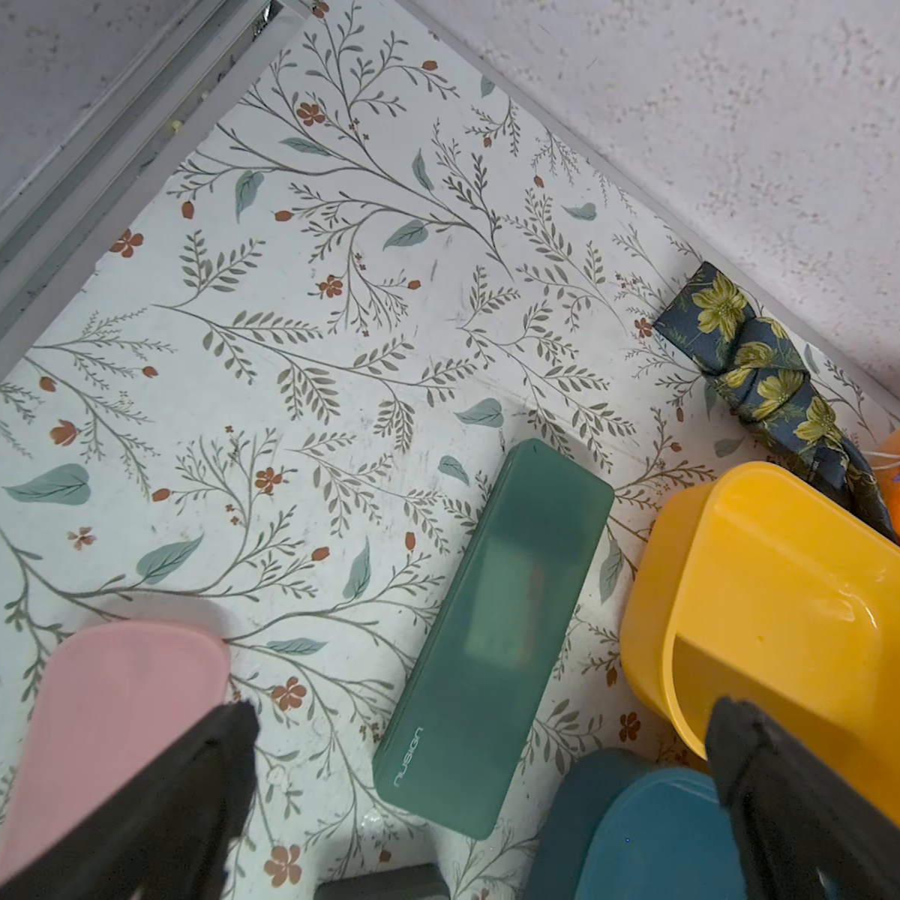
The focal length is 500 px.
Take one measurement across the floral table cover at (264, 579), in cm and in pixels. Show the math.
Actual size ~ 35.8 cm
Endpoints: (13, 370), (544, 813)
Size in the image = sqrt((544 - 13)**2 + (813 - 370)**2) = 692 px
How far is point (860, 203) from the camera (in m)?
0.35
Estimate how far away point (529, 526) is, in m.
0.29
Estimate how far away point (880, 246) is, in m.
0.36
